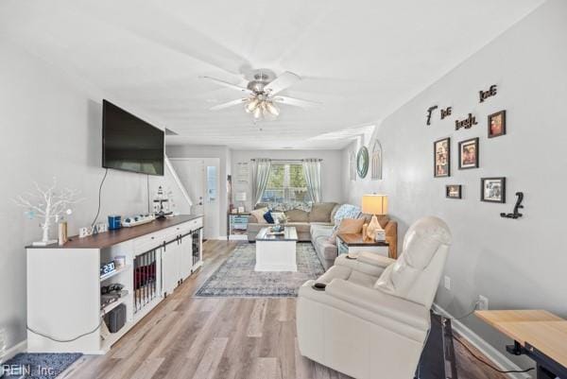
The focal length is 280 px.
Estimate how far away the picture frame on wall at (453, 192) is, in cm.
261.7
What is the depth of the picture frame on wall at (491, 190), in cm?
212.3
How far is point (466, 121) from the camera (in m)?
2.424
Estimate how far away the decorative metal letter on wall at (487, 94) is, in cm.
218.1
